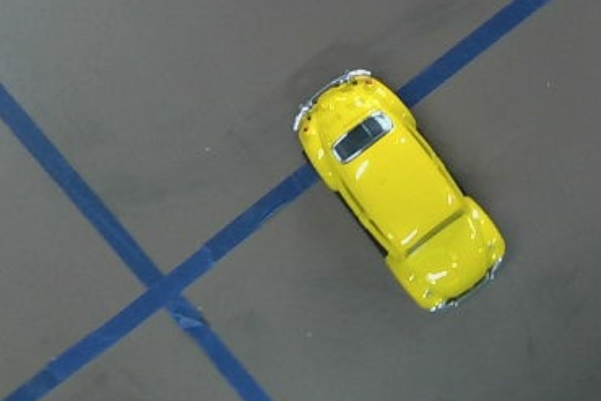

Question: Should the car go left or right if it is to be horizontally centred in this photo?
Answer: left

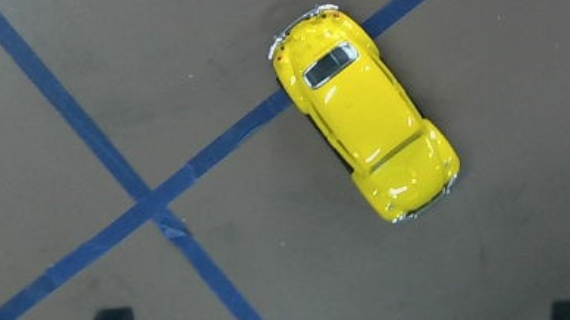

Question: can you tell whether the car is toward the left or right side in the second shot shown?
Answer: right

